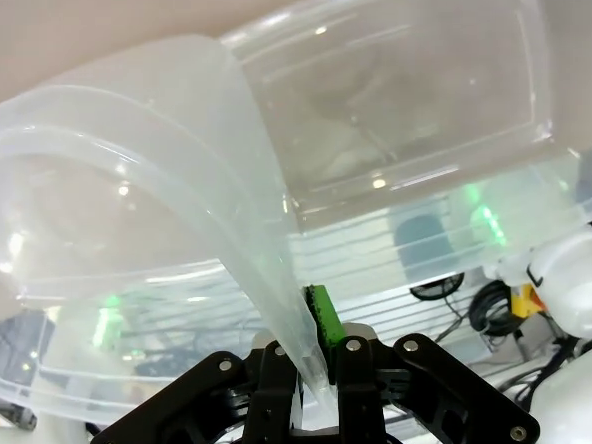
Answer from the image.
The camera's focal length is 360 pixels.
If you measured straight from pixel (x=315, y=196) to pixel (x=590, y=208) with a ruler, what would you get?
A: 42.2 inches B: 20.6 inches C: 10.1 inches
C
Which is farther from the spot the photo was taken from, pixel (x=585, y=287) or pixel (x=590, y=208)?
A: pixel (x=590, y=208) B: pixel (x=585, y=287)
B
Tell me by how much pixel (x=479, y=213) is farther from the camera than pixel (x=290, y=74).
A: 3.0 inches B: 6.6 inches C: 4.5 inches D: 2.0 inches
A
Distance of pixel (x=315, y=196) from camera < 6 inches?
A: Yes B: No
B
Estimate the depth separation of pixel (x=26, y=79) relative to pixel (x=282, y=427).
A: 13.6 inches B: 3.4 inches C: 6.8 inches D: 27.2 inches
C
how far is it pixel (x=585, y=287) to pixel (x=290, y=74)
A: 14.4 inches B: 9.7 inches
A
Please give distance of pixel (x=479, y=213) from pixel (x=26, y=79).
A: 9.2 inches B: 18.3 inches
B
